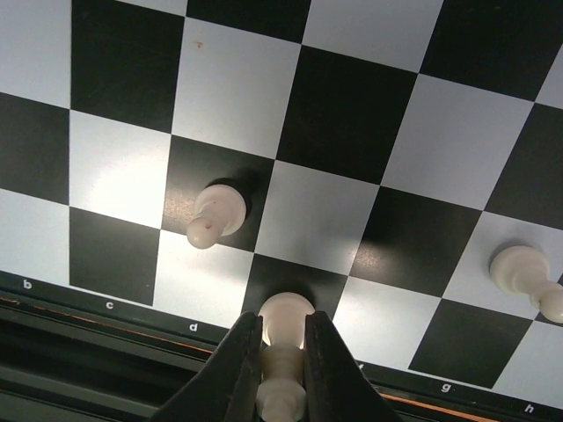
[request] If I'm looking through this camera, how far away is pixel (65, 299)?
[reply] 12.7cm
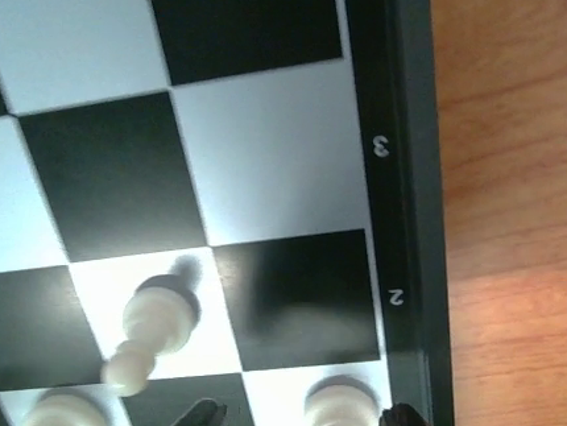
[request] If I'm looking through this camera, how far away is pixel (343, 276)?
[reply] 10.5cm
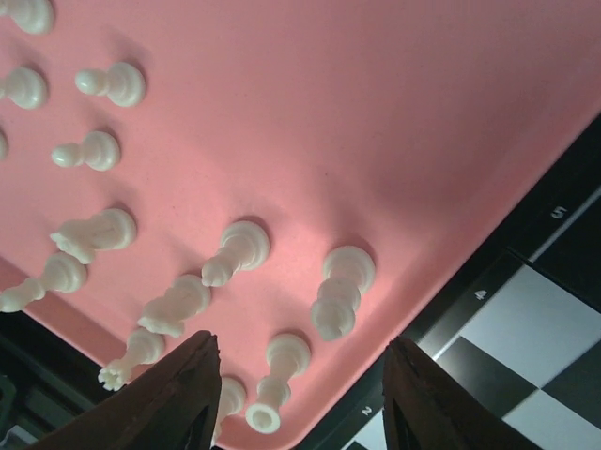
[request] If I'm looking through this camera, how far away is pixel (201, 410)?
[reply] 8.0cm
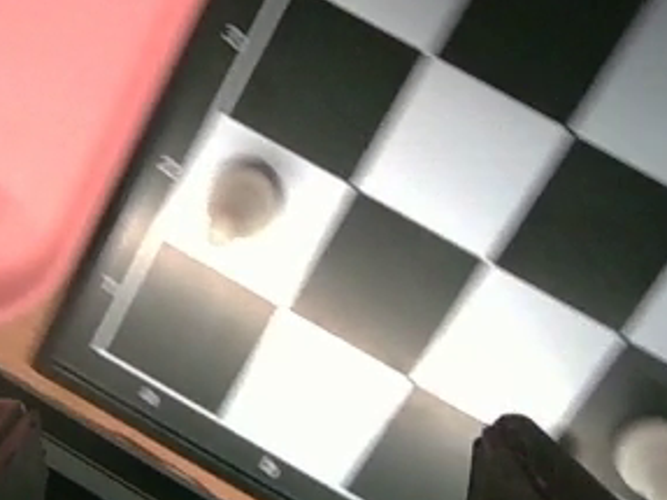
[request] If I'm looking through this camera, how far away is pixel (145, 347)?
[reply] 20.8cm
